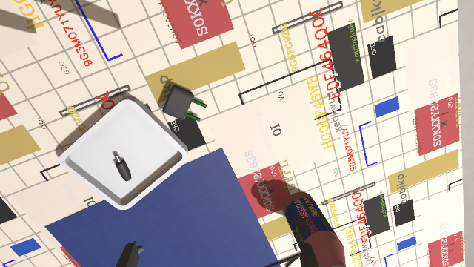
(1) How far past the fingertips, in the pointing direction, is pixel (372, 228)? Give it in centimeters.
Solution: 25.1 cm.
(2) left or right for the plug at (122, 168)
Solution: Left.
(3) how much up/down does the arm need to go, in the gripper's frame, to face pixel (435, 57) straight on
Give it in centimeters.
Solution: Up by 1.1 cm.
(4) At what distance from the camera does the tray at (132, 145) appear? Give it in centimeters.
Solution: 36.9 cm.
(5) How far the fingers are from the bottle at (313, 229)? Give it in centimeters.
Solution: 25.5 cm.
(6) Is the charger at (180, 103) within a radius of 40 cm around the gripper fingertips? Reply YES or NO.
Solution: YES.
(7) What's the distance from the claw tips to pixel (231, 126)? Give it in centimeters.
Solution: 25.1 cm.
(8) What's the along-axis gap between the gripper tips and the plug at (122, 168)? Give it in centimeters.
Solution: 20.2 cm.
